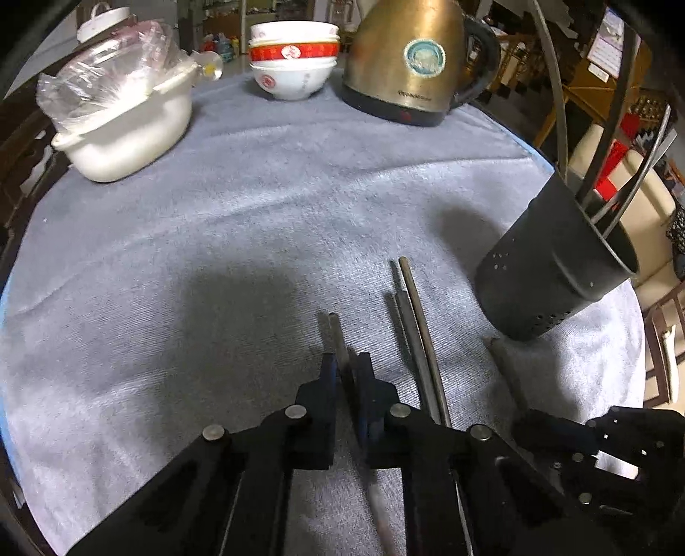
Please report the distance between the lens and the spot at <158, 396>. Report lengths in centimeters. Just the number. 10.2
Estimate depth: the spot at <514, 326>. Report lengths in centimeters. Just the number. 13.9
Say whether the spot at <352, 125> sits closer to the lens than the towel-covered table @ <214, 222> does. No.
